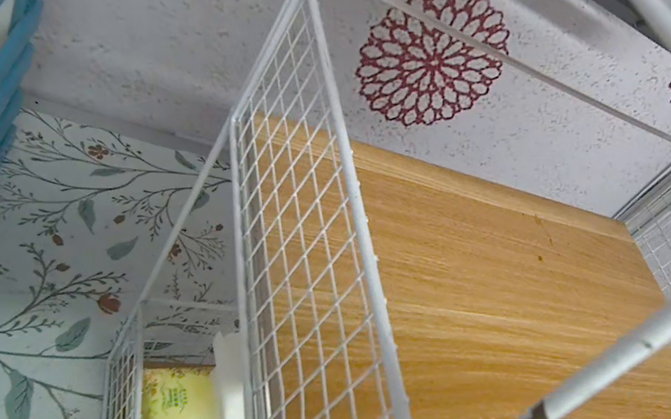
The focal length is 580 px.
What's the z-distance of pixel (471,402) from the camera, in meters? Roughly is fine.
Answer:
0.23
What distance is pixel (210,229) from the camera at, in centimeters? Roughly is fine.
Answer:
54
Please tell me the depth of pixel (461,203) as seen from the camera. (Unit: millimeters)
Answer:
319
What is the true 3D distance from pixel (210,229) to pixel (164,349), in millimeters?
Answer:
120
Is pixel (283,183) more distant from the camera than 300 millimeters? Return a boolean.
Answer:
false
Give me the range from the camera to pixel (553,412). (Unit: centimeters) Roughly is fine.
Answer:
9
